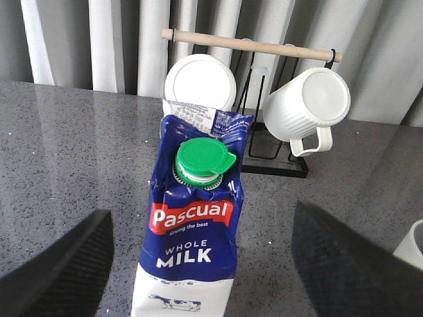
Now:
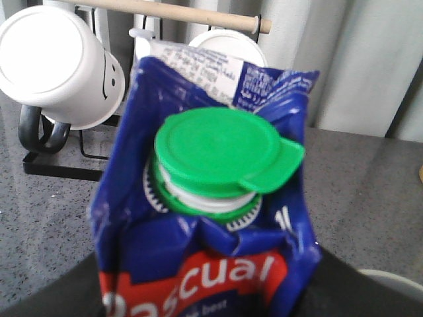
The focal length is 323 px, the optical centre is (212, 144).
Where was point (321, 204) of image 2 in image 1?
[366, 180]
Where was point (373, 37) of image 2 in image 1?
[396, 49]
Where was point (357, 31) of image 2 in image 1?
[385, 44]
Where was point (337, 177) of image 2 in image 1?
[372, 159]
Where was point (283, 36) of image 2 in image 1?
[331, 52]
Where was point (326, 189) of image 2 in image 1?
[366, 169]
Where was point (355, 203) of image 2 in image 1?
[389, 179]
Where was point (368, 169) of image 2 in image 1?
[392, 152]
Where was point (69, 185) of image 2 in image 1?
hidden
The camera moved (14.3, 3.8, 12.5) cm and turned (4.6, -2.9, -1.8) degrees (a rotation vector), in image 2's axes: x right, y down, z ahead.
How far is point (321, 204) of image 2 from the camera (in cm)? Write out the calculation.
In image 1: (366, 180)
Lens distortion: small
With the camera's turn undone = (366, 180) rotated by (-4.6, 2.9, 1.8) degrees = (387, 213)
Parallax in x = 387 - 321 = 66 px
Pixels from centre = 387 - 212 = 175 px
Depth = (focal length × move right - pixels from centre × move ahead) / parallax = (323 × 14.3 - 175 × 12.5) / 66 = (4618.9 - 2187.5) / 66 = 2431.4 / 66 = 36.8 cm
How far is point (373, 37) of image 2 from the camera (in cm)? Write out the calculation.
In image 1: (396, 49)
Lens distortion: small
With the camera's turn undone = (396, 49) rotated by (-4.6, 2.9, 1.8) degrees = (417, 80)
Parallax in x = 417 - 373 = 44 px
Pixels from centre = 417 - 212 = 205 px
Depth = (focal length × move right - pixels from centre × move ahead) / parallax = (323 × 14.3 - 205 × 12.5) / 44 = (4618.9 - 2562.5) / 44 = 2056.4 / 44 = 46.7 cm
